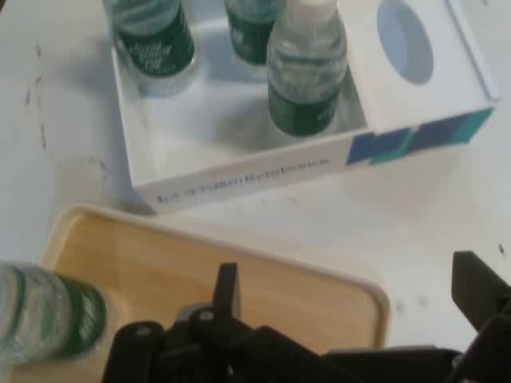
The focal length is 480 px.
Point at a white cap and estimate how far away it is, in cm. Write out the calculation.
Position in the image: (309, 12)
Endpoints: (291, 13), (334, 13)
Apparent size = 334 - 291 = 43 px
True size: about 2.8 cm
Distance = focal length * true size / apparent size = 480 * 2.8 / 43 = 31.3 cm
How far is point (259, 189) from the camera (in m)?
0.443
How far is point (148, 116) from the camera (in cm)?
47.6
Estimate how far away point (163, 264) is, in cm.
42.8
